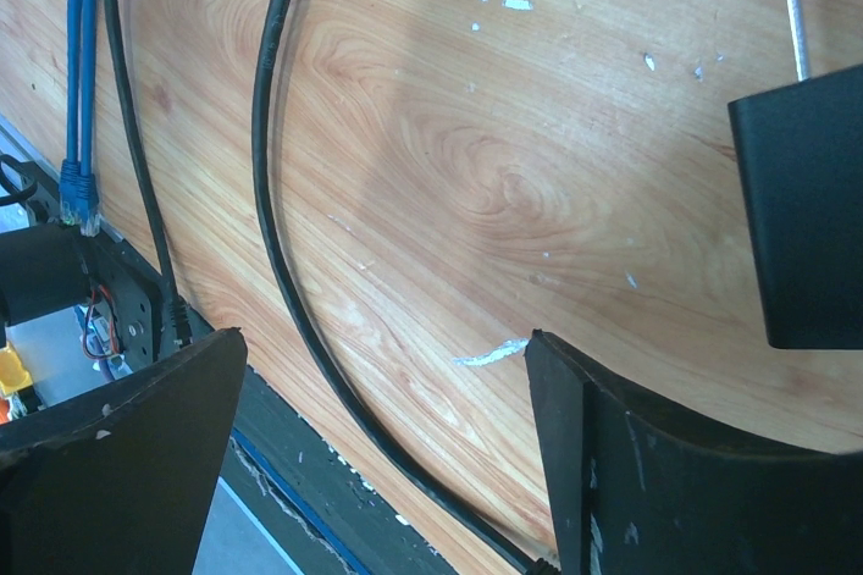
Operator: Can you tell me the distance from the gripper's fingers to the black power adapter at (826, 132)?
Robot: approx 110 millimetres
